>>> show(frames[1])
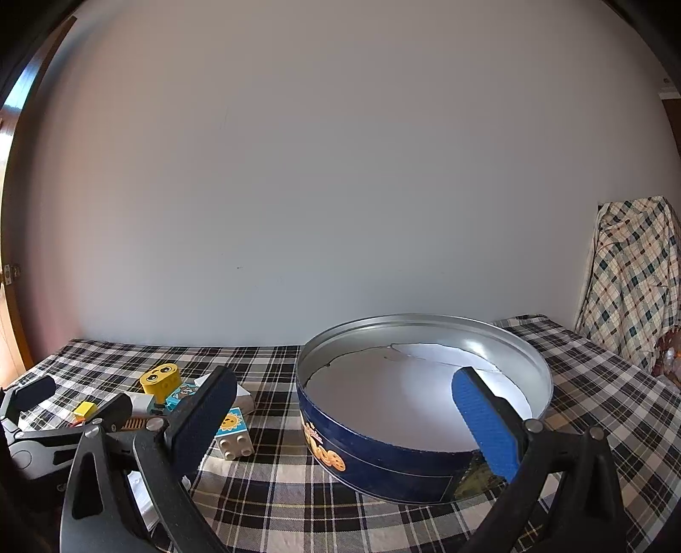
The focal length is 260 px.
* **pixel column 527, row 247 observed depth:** 17.3 in
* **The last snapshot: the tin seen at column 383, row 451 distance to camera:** 4.8 in
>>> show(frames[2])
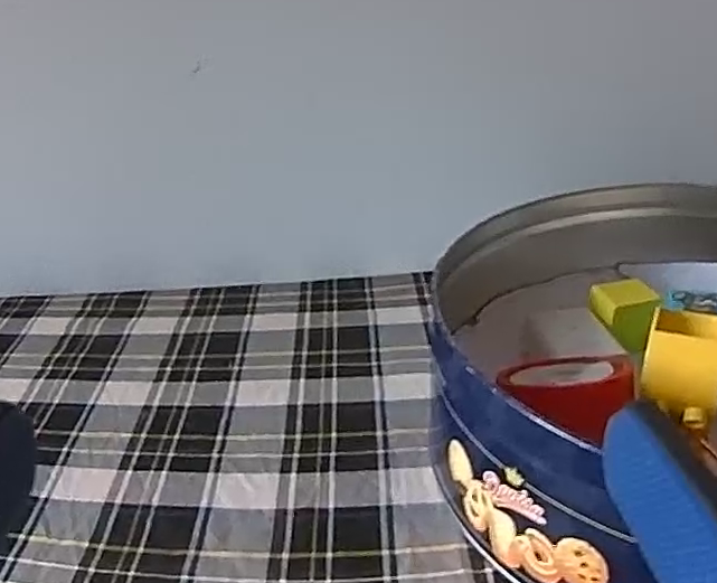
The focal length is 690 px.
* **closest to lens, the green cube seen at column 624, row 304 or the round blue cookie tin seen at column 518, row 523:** the round blue cookie tin
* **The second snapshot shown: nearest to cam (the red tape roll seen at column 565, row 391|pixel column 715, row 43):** the red tape roll seen at column 565, row 391
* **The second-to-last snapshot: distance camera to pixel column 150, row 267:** 14.0 in
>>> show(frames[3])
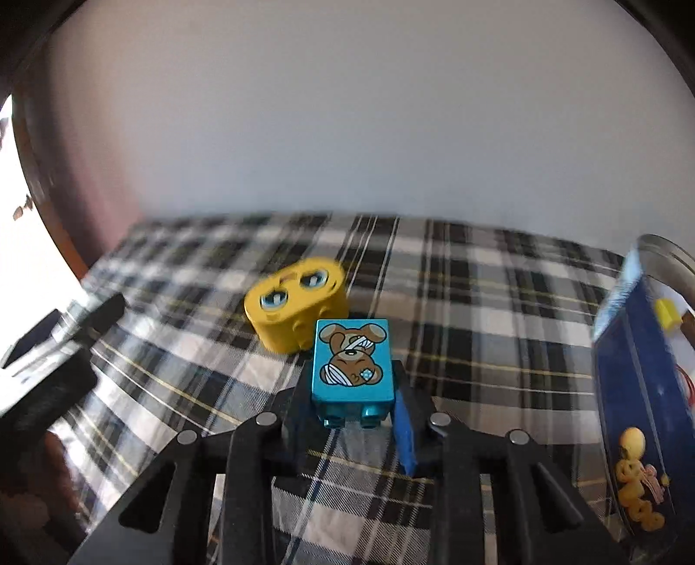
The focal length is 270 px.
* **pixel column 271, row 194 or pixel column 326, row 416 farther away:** pixel column 271, row 194
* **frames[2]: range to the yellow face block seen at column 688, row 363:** 9.3 in
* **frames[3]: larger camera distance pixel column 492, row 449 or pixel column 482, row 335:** pixel column 482, row 335
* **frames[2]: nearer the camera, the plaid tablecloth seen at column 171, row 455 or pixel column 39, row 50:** the plaid tablecloth seen at column 171, row 455
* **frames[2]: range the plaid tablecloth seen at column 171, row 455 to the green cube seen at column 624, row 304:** 8.7 in
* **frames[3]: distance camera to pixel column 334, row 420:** 4.2 in
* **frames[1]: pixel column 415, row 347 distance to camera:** 13.3 in
